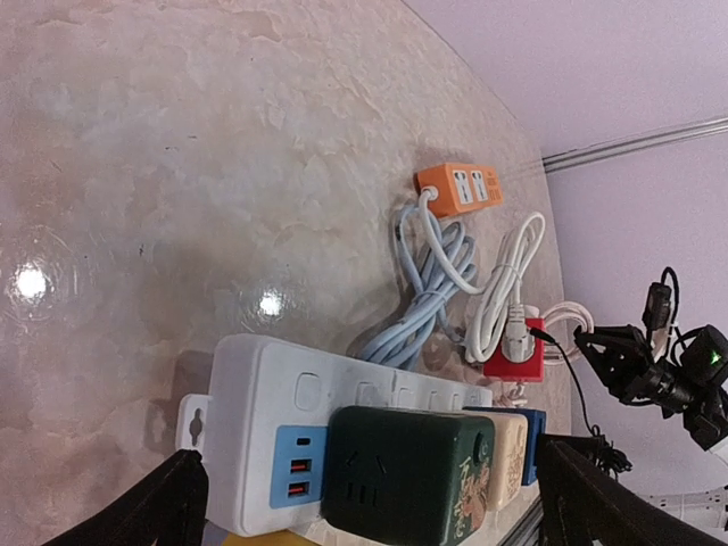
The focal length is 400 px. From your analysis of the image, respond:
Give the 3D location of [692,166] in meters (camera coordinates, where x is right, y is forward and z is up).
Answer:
(0.749, 0.685, 0.245)

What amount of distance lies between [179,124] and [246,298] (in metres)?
0.10

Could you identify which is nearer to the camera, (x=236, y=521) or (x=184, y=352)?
(x=236, y=521)

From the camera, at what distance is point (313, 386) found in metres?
0.16

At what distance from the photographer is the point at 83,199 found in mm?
152

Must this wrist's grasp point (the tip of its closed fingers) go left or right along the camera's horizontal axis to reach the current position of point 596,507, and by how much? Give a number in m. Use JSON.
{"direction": "right", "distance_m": 0.047}

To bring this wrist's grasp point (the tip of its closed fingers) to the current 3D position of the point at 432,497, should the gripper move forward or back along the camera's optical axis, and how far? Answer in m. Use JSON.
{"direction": "forward", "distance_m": 0.037}

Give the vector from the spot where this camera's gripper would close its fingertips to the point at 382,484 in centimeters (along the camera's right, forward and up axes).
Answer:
(0.6, 4.8, -3.1)

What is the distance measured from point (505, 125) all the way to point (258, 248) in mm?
591

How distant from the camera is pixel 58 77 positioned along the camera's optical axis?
0.14 meters

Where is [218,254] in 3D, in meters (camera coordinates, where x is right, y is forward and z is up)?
(-0.079, 0.207, 0.011)

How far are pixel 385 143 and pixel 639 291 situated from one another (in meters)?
0.73

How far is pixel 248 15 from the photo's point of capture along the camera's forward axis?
24.2 cm

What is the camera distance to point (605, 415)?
752 mm

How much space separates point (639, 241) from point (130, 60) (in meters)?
0.95

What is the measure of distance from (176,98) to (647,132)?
96.2 cm

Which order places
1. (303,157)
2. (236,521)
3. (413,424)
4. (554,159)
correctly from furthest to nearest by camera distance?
1. (554,159)
2. (303,157)
3. (413,424)
4. (236,521)

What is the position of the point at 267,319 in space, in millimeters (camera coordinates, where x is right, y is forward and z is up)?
(-56, 226, -26)

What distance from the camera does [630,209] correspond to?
2.569ft

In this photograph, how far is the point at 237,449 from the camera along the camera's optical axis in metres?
0.13

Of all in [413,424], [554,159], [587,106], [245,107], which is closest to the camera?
[413,424]

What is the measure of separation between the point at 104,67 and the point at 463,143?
424mm

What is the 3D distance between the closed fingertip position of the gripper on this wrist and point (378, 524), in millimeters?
65

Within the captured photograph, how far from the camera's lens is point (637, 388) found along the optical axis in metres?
0.39

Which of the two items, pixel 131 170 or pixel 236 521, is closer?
pixel 236 521

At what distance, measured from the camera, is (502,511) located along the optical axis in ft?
1.44

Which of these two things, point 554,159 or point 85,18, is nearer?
point 85,18
